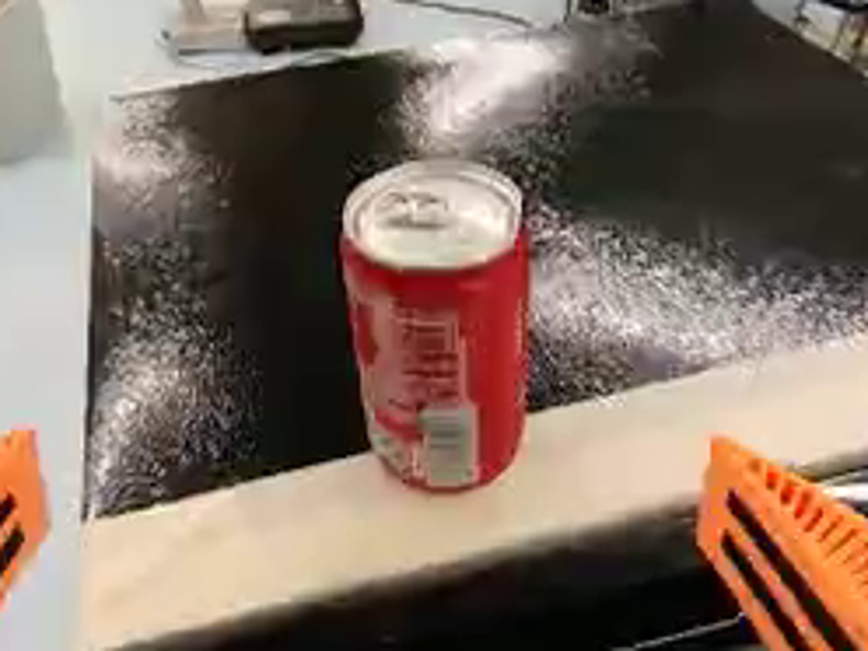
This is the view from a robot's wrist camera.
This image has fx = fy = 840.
required jaw opening for the red can:
51 millimeters
distance the pale strip at pixel (x=271, y=547) to the red can at pixel (x=435, y=267):
122 millimeters
measured depth of the pale strip:
286 millimeters
true length of the red can:
111 millimeters
